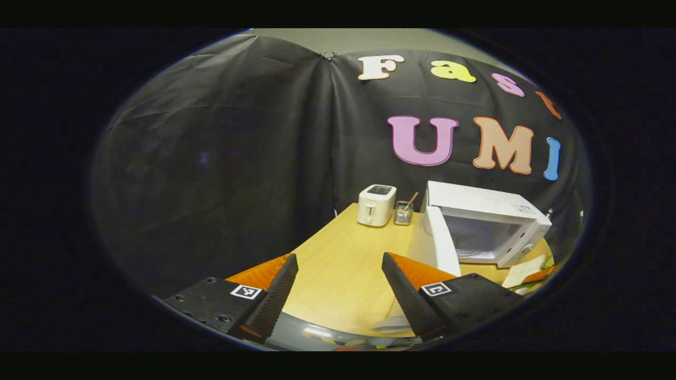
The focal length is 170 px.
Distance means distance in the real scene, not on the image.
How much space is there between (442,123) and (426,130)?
0.086 meters

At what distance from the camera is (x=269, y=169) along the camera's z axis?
0.578 metres

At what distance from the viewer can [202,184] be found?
0.383 meters

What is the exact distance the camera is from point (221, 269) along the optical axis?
441 millimetres

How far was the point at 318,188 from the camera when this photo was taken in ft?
2.653

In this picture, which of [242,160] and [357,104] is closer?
[242,160]

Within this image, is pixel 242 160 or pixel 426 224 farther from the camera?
pixel 242 160

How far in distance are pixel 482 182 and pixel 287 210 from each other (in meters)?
0.877

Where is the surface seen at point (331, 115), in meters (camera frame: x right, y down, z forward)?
(-0.032, -0.447, 0.774)

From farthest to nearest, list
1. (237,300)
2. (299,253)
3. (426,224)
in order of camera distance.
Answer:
(299,253) → (426,224) → (237,300)

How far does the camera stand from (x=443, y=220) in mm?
271

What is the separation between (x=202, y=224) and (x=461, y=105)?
111.5 centimetres

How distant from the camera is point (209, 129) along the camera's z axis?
0.365 metres

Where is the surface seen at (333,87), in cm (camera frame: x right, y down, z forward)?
(-2.6, -63.9, 74.1)

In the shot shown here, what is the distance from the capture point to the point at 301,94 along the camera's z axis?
608 millimetres

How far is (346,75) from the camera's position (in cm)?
70.7

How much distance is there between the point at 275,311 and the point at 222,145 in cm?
53.3

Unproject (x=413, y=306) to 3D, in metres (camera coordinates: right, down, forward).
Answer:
(0.042, 0.072, 0.066)

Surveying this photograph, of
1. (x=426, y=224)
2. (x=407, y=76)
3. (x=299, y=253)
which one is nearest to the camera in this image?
(x=426, y=224)

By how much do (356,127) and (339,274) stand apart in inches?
28.59

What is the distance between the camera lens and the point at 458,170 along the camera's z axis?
0.597m

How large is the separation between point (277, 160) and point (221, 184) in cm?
23.5

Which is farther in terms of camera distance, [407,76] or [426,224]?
[407,76]
